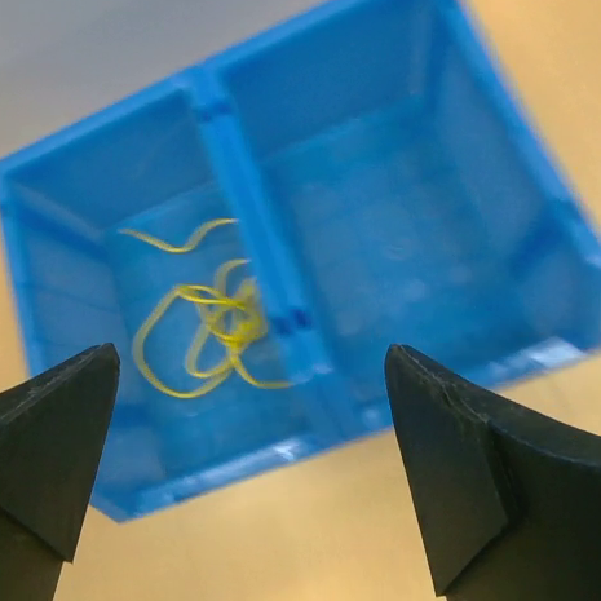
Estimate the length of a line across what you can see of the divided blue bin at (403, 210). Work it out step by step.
Real size ≈ 23.9 cm
Edge pixels: (202, 63), (376, 429)
Size in pixels = √((376 - 202)² + (429 - 63)²) = 405 px
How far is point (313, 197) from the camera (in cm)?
38.5
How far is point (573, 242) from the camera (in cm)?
23.8
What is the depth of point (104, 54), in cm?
37.4
